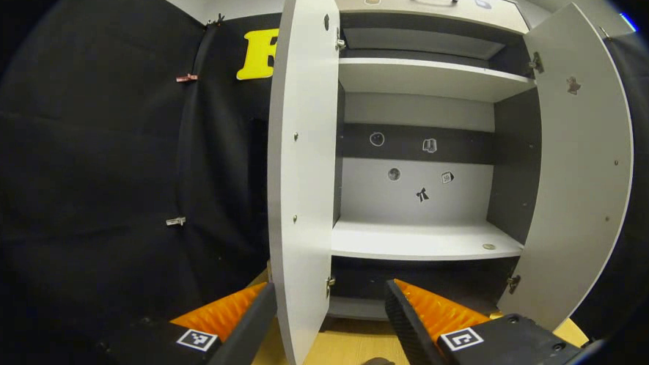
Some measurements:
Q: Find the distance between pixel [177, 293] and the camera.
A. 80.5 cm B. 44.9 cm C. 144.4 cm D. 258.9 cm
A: A. 80.5 cm
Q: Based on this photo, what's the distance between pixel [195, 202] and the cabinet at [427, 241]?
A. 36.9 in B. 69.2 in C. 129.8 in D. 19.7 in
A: A. 36.9 in
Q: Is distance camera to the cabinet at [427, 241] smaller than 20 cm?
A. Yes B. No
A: B. No
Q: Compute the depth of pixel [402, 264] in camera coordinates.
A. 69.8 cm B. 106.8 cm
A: A. 69.8 cm
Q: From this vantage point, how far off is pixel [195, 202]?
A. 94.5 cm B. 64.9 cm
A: A. 94.5 cm
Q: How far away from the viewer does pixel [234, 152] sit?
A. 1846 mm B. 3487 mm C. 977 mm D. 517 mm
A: C. 977 mm
